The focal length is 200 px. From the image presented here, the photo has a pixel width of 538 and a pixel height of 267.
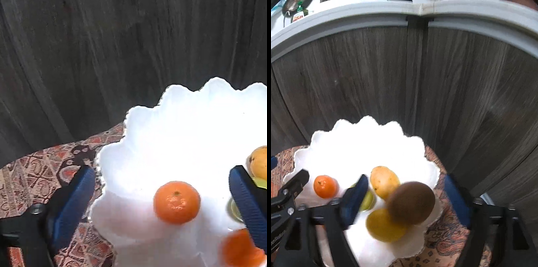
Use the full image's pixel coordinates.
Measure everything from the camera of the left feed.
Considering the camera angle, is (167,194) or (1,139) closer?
(167,194)

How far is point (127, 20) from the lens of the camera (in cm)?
28.7

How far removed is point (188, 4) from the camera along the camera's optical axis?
0.300 m

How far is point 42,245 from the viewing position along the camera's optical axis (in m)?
0.060

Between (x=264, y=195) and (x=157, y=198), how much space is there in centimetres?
12.7

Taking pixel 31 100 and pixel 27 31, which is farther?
pixel 31 100

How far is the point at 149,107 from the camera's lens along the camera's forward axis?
0.436 m

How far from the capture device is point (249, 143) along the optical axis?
0.771 feet

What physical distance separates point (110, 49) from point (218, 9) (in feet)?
0.770

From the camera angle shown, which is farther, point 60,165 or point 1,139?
point 1,139

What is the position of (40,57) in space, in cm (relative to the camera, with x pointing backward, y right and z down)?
(-27.4, -14.5, -11.0)

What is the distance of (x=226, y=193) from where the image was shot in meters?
0.212

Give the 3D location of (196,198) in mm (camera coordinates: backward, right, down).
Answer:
(-189, 61, 66)

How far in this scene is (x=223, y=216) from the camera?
19.7 cm

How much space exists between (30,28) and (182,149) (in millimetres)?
266

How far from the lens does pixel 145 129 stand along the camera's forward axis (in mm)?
234

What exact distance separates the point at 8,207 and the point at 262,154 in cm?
34.2
